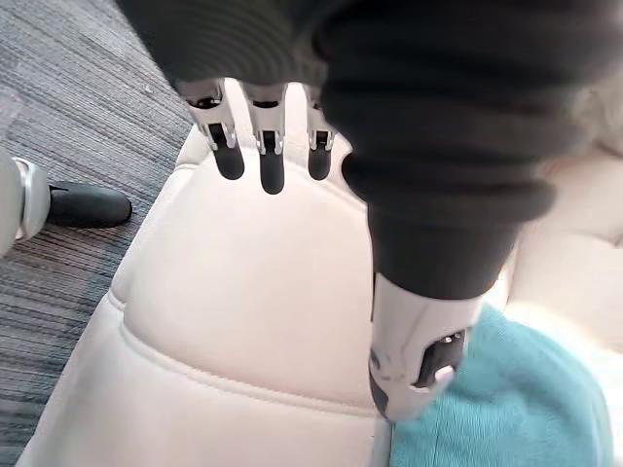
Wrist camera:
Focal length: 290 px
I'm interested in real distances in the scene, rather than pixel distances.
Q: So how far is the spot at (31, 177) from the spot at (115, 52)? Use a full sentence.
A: The straight-line distance between the spot at (31, 177) and the spot at (115, 52) is 26.3 centimetres.
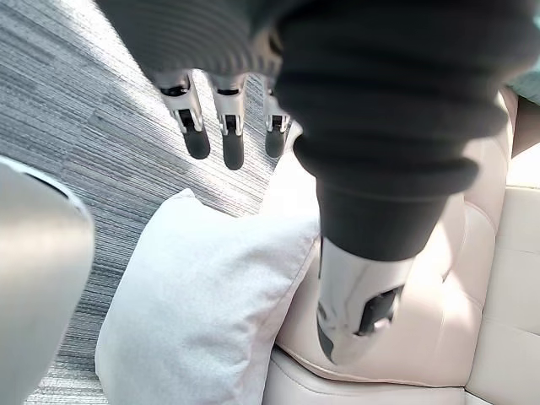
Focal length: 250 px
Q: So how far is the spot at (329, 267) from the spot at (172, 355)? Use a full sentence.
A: The straight-line distance between the spot at (329, 267) and the spot at (172, 355) is 30.0 centimetres.
